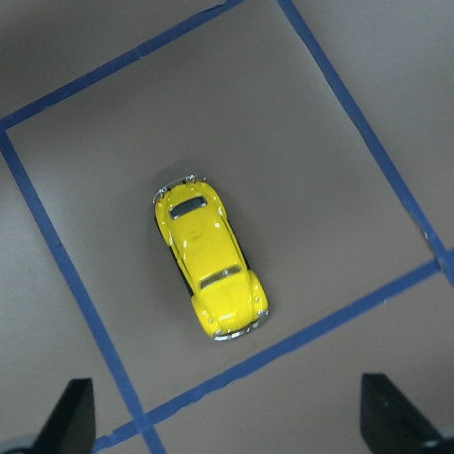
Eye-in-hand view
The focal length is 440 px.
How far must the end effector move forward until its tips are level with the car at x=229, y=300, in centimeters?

12.7

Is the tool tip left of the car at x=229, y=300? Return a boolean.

True

